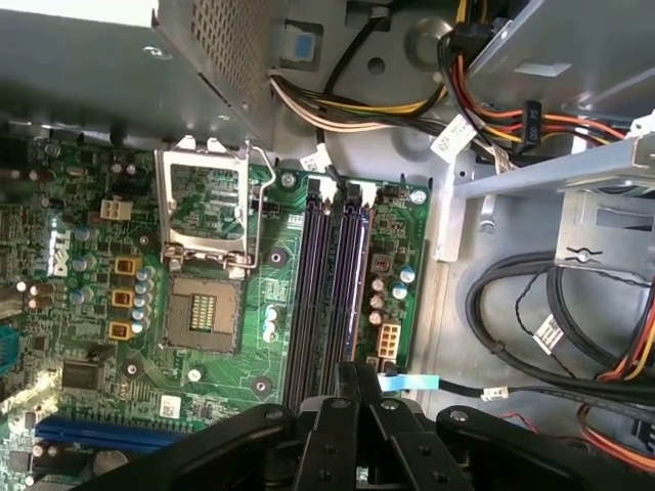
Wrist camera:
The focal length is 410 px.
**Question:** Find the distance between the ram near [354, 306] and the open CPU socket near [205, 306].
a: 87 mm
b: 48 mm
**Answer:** a

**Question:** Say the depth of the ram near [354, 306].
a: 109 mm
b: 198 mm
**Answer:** b

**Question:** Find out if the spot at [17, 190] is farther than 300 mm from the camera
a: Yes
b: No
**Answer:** b

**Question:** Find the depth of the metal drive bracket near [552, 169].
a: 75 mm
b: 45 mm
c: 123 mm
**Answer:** c

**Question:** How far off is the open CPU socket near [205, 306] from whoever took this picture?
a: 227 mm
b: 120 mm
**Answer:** a

